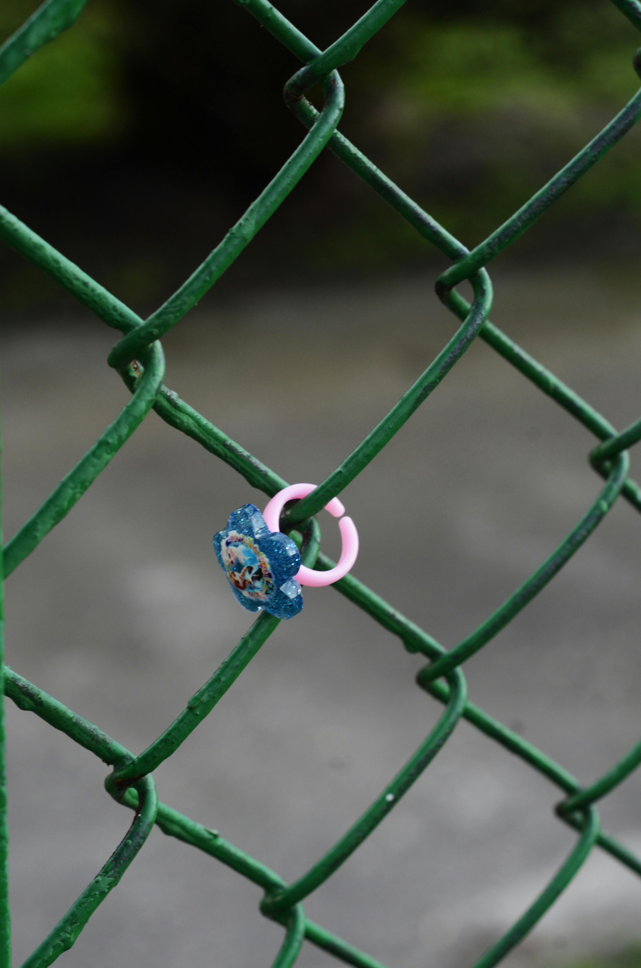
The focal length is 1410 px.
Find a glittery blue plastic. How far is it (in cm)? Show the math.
Position in the image: (259, 563)
Opposite edges: (231, 512), (289, 618)
Size in the image = sqrt((289 - 231)^2 + (618 - 512)^2) = 121 px
True size ≈ 1.9 cm
Distance from the camera = focal length * true size / size in the image = 1410 * 1.9 / 121 = 22.1 cm
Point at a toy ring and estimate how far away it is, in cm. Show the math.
Position in the image: (343, 528)
Opposite edges: (283, 488), (346, 574)
Size in the image = sqrt((346 - 283)^2 + (574 - 488)^2) = 107 px
True size ≈ 1.7 cm
Distance from the camera = focal length * true size / size in the image = 1410 * 1.7 / 107 = 22.4 cm
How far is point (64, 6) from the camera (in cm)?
17.6
